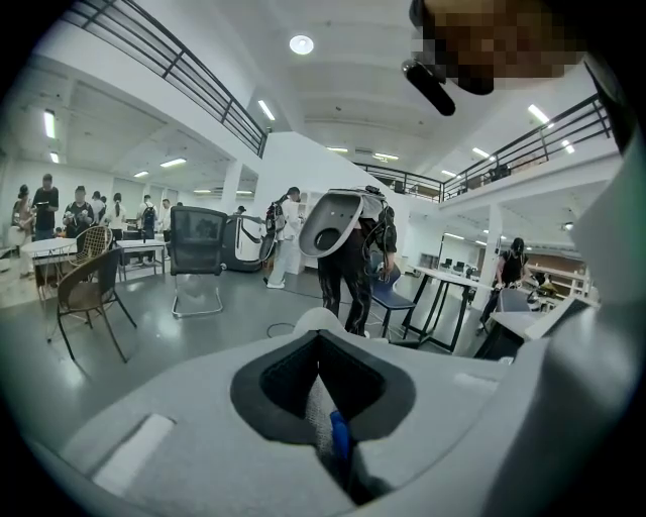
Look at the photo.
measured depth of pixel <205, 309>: 4.4 ft
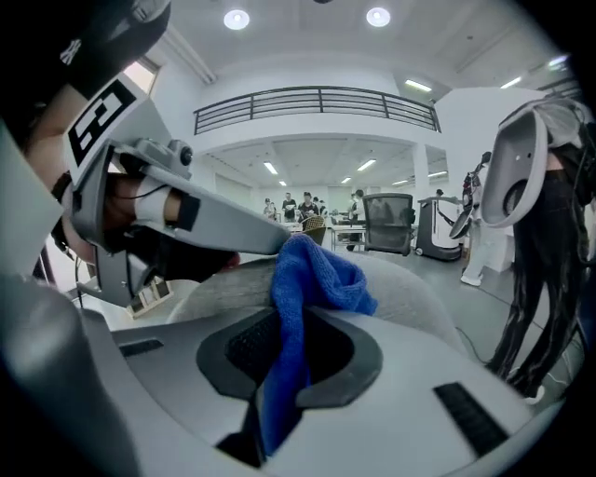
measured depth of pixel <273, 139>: 8.7 ft
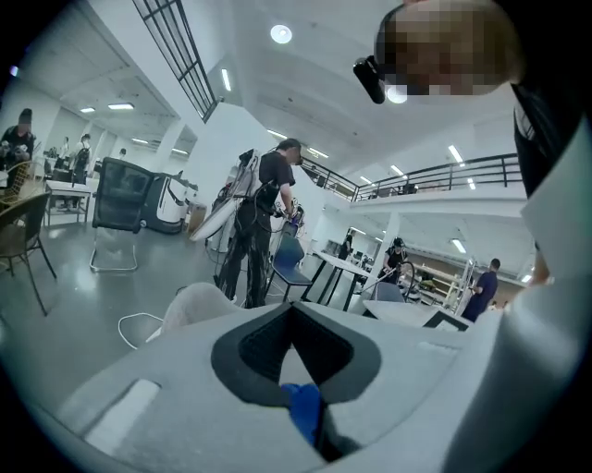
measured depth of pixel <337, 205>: 18.3 ft
